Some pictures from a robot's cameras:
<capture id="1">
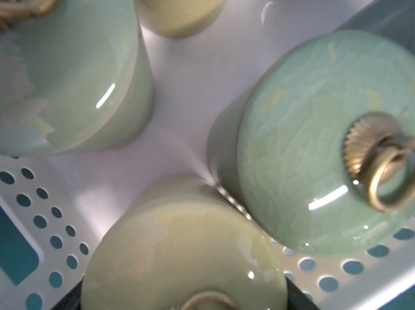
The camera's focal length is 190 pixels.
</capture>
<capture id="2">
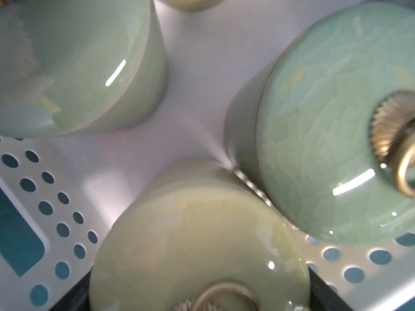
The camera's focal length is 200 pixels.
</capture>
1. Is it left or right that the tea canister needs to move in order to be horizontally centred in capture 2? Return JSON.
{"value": "left"}
